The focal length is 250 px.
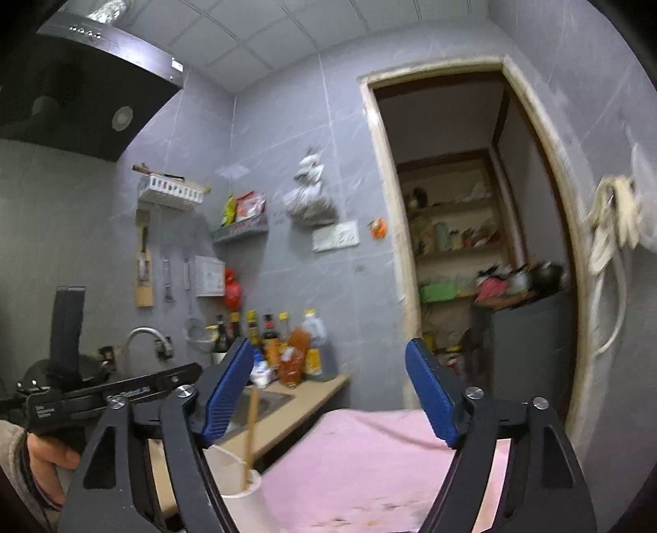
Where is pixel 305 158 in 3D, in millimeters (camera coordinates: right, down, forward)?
(-78, -444, 903)

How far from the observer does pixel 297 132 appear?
1005 mm

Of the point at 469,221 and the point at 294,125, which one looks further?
the point at 469,221

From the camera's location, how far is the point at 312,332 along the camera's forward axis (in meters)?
0.848

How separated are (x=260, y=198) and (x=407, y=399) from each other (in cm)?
98.4

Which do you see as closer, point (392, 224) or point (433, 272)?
point (392, 224)

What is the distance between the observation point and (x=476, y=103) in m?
1.240

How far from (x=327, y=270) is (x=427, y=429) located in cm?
64.6

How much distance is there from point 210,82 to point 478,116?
6.164 feet

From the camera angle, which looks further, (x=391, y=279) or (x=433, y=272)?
(x=433, y=272)

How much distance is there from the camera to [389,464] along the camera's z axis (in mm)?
320

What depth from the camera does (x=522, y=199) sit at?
131.1 centimetres

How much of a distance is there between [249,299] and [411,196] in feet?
5.401

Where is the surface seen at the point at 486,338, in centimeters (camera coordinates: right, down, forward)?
(80.6, 32.3, 105.5)

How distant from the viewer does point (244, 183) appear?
112.3cm

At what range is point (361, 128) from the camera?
0.884 m

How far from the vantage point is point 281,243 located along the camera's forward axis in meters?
1.010

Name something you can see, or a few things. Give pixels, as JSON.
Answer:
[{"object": "chopstick", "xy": [251, 435]}, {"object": "holder", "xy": [242, 492]}]
